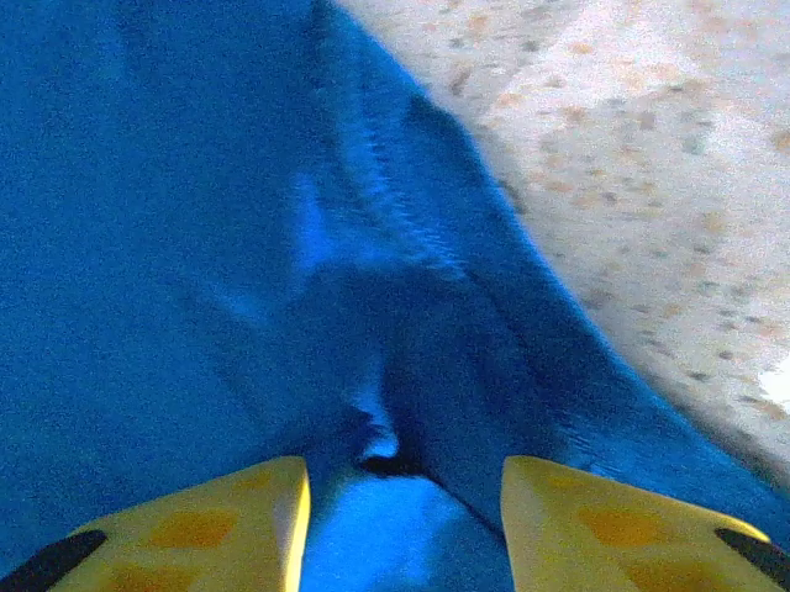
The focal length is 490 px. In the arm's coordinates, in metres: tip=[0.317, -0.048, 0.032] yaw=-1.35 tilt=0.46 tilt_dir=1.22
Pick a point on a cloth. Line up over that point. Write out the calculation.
Cloth: at (267, 258)
Going straight down, the gripper lands at: (434, 438)
Gap right in the image ≈ -0.041 m
Gap up in the image ≈ 0.040 m
Image right, in the arm's axes = (cos(yaw), sin(yaw)) = (cos(-1.35), sin(-1.35)) = (0.219, -0.976)
Image up, in the arm's axes = (-sin(yaw), cos(yaw)) = (0.976, 0.219)
Move = gap right × image right + gap up × image up = -0.041 × (0.219, -0.976) + 0.040 × (0.976, 0.219) = (0.030, 0.049) m
Goal = tip + move = (0.317, -0.048) + (0.030, 0.049) = (0.347, 0.001) m
Length of the move = √(0.030² + 0.049²) = 0.057 m
Lined up before the move (within 0.02 m)? 0.057 ≥ 0.02, so no
